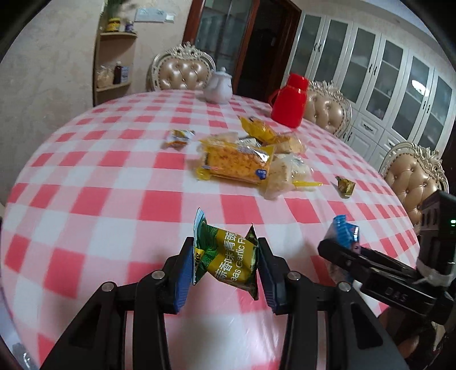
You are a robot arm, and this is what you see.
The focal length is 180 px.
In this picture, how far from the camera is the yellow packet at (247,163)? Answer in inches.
10.6 in.
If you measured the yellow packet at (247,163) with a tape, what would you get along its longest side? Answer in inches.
4.3 in.
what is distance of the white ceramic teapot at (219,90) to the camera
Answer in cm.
61.3 cm.
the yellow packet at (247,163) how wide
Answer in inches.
2.2 in.
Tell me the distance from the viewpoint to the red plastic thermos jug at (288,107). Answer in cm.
60.5 cm.
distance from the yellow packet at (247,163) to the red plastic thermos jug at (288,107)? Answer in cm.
50.7 cm.
